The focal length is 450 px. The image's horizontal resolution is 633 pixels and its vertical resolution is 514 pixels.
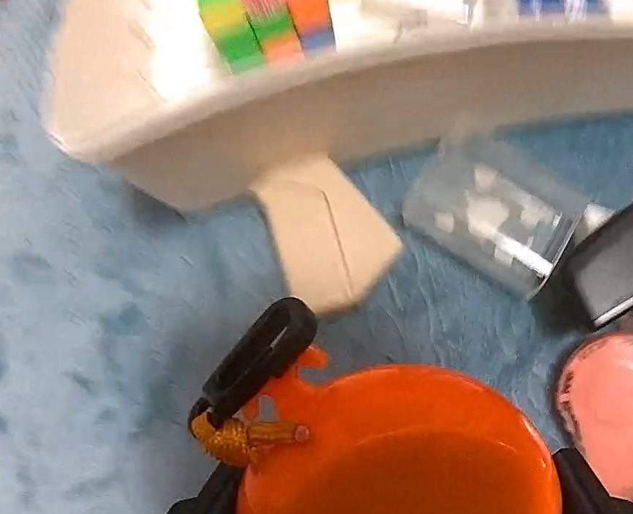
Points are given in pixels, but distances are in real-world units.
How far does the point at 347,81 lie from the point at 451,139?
68mm

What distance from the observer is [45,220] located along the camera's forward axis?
20.1cm

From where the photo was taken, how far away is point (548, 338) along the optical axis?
154 mm

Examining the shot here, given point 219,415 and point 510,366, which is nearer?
point 219,415

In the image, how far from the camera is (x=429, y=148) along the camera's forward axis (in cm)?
16.9

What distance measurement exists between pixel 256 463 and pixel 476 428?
1.76 inches

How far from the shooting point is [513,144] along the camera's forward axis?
17.6 centimetres

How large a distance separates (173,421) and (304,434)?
0.351ft

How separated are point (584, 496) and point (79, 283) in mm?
205

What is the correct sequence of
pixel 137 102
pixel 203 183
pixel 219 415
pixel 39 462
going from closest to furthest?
pixel 219 415 < pixel 203 183 < pixel 39 462 < pixel 137 102

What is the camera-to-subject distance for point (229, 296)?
0.574 ft

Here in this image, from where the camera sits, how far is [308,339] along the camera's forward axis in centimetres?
9.4

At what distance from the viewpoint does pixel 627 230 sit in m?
0.123

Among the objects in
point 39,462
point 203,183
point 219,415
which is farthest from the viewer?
point 39,462

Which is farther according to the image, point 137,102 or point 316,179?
point 137,102

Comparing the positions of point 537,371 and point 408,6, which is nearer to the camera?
point 537,371

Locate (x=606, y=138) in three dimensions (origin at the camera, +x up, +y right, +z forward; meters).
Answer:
(0.061, 0.129, 0.173)

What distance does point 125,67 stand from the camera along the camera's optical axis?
20.6 cm

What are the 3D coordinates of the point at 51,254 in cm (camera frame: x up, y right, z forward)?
(0.7, -13.0, 19.5)

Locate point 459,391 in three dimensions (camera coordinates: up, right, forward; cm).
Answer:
(-2.6, 2.8, 8.4)

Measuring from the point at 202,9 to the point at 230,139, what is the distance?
0.076 m

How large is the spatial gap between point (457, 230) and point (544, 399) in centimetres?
7.4

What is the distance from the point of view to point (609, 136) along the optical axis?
0.568ft
